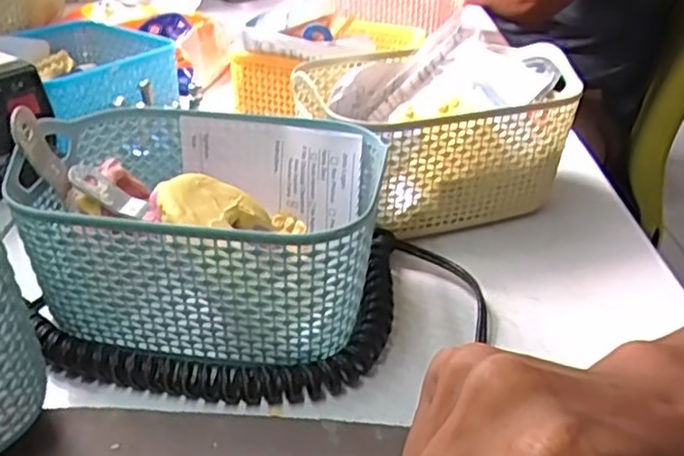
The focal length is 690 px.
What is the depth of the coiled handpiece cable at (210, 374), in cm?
33.3
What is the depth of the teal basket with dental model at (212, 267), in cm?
34.6
